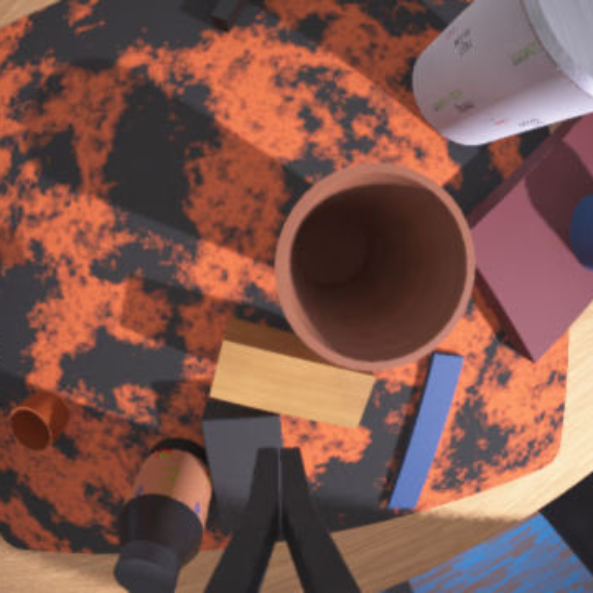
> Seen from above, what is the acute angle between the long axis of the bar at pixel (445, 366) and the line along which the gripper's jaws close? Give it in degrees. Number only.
80
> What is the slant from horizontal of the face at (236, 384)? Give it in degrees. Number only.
0
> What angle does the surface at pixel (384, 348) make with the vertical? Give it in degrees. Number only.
5
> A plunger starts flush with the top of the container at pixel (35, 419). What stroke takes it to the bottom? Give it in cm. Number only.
2.6
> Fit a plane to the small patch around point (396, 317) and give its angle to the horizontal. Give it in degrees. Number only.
84
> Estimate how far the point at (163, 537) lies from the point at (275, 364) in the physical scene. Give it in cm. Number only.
9.9
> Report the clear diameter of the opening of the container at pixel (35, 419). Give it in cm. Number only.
2.9
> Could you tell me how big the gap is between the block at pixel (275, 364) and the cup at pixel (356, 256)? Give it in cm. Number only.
2.5
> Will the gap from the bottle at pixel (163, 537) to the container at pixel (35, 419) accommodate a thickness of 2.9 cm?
yep
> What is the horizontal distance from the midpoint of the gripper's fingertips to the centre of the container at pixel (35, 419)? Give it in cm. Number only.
15.5
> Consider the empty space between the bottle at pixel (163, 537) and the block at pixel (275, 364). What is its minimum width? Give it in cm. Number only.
5.5
